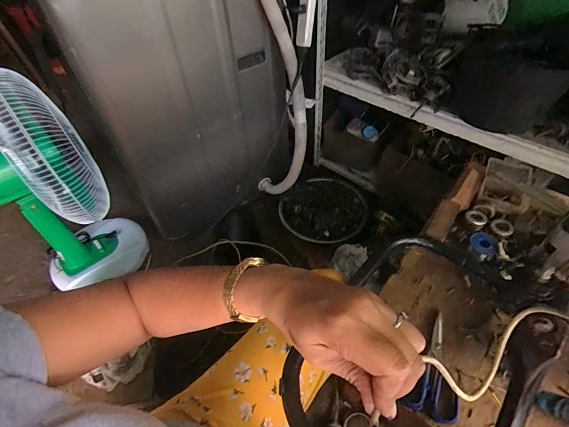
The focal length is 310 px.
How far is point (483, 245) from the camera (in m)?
0.635
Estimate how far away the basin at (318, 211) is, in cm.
108.8
